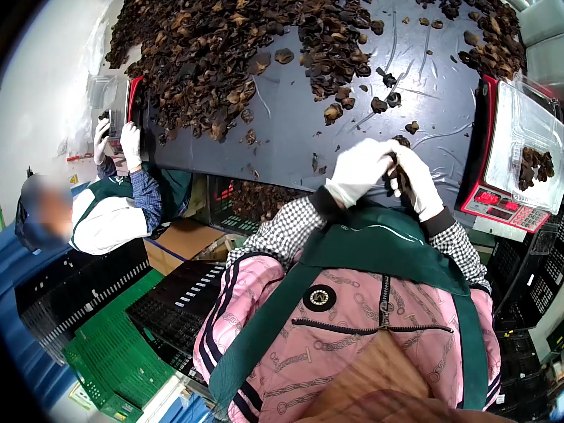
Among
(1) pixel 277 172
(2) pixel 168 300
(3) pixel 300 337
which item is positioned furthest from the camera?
(2) pixel 168 300

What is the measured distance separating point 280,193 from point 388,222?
0.571m

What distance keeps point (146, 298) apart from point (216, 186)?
0.693 m

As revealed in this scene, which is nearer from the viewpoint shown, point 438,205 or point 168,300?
point 438,205

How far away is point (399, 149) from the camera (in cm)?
35.5

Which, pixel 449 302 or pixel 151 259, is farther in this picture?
pixel 151 259

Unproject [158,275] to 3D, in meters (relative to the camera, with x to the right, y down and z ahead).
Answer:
(-1.001, 0.507, 1.479)

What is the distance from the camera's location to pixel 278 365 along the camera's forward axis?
147 millimetres

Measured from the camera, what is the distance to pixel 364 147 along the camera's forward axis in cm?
35.2

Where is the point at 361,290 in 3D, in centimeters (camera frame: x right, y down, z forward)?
(8.0, 8.2, 20.4)

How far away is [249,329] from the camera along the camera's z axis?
18.9cm

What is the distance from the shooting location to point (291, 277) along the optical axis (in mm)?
239

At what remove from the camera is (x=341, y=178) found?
0.371 metres

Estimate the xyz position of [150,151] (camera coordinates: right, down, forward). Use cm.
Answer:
(-52.8, -23.1, 72.4)

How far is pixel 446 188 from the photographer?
0.400 meters

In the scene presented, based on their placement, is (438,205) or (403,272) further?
(438,205)

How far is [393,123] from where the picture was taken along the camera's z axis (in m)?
0.398

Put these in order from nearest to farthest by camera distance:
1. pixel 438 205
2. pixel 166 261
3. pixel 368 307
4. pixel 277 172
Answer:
1. pixel 368 307
2. pixel 438 205
3. pixel 277 172
4. pixel 166 261

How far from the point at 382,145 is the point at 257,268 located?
30.5cm

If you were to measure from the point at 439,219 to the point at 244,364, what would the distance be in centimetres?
37.5

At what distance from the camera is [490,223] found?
0.363 meters

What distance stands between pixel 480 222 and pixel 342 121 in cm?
43.8

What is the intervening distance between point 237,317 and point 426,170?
0.388 metres
